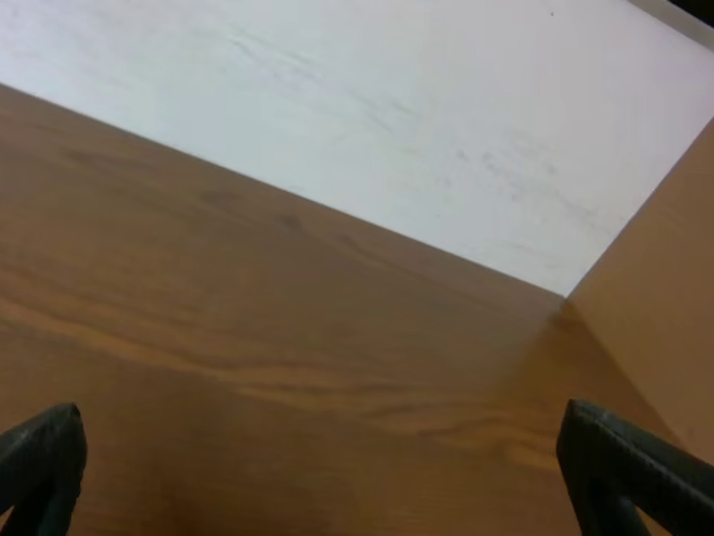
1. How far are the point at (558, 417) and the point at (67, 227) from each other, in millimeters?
469
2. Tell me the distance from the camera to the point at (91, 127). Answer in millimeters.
511
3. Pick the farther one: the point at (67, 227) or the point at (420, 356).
point at (420, 356)
